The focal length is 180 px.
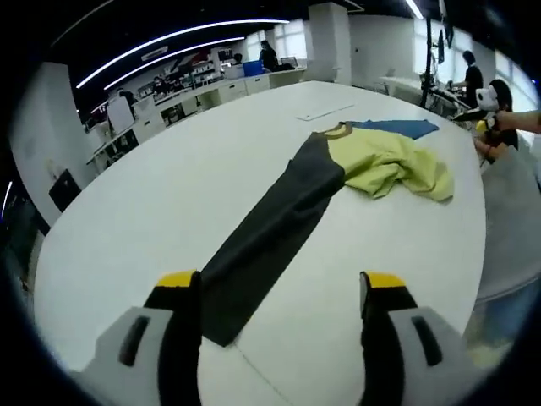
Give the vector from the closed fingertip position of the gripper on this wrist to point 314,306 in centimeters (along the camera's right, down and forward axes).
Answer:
(4.1, 6.7, 4.1)

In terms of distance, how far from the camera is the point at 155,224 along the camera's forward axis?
27.9 cm

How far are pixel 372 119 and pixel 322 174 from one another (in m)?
0.39

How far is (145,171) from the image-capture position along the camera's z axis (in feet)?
1.47

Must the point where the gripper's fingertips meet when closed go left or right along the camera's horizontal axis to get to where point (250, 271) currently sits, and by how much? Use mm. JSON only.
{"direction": "left", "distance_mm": 31}

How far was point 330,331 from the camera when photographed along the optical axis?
0.14 metres

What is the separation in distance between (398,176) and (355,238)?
15.6cm

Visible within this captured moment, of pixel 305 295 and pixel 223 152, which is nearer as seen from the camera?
pixel 305 295

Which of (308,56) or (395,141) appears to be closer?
(395,141)

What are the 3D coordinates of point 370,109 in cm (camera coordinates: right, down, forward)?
(37.1, -35.7, 58.3)

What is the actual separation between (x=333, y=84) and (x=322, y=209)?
1.18 m

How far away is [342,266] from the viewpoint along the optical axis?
195mm

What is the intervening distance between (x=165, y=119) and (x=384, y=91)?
4.96m

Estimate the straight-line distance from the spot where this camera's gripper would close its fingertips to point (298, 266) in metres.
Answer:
0.09

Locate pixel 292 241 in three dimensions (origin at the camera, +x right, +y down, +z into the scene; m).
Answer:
(0.019, 0.056, 0.229)

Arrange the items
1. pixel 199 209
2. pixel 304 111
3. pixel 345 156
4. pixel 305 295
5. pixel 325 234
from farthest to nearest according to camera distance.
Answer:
pixel 304 111 > pixel 345 156 > pixel 199 209 > pixel 325 234 > pixel 305 295

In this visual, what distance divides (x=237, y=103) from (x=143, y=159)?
0.55 m

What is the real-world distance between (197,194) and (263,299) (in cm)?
23.5

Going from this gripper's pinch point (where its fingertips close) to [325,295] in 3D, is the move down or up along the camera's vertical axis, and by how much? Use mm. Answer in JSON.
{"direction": "down", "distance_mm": 58}

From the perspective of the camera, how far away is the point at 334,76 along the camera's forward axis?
2.42 m

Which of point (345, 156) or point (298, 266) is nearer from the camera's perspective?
point (298, 266)

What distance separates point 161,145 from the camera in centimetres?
58.7

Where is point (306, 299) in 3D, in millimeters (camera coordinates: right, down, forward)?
(31, 112, 173)

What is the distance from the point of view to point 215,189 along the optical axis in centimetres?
32.8

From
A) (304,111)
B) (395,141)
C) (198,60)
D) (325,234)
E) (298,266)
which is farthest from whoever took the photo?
(198,60)

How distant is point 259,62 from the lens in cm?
208.1

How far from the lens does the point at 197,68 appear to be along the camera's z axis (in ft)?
14.09
